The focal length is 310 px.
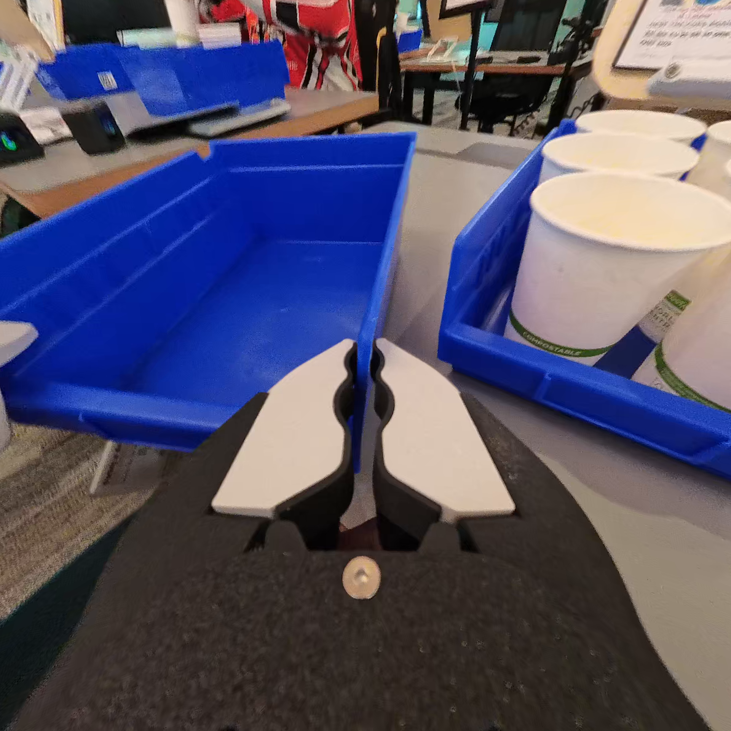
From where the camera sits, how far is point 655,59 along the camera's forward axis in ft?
0.960

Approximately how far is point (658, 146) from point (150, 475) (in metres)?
0.705

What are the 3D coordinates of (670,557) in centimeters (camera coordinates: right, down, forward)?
(15.0, 9.4, 15.0)

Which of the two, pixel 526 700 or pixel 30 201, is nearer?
pixel 526 700

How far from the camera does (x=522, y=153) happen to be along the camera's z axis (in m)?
0.561

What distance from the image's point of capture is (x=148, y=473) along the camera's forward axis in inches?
19.43

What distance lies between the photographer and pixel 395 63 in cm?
118.9

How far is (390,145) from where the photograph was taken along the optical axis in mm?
282

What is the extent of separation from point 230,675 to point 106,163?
0.668 meters

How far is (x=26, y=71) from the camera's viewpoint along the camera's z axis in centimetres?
67.0

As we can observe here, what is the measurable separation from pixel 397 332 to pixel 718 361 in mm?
187

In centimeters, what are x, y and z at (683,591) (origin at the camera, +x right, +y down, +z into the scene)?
(14.7, 10.4, 14.1)

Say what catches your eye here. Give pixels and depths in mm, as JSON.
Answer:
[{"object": "cups", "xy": [608, 252], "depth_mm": 139}]

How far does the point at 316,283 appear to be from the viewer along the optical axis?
30.1cm

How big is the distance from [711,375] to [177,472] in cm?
23.4

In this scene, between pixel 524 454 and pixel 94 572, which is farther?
pixel 94 572

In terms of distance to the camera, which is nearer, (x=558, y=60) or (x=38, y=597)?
(x=38, y=597)

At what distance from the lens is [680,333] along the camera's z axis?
16.7cm
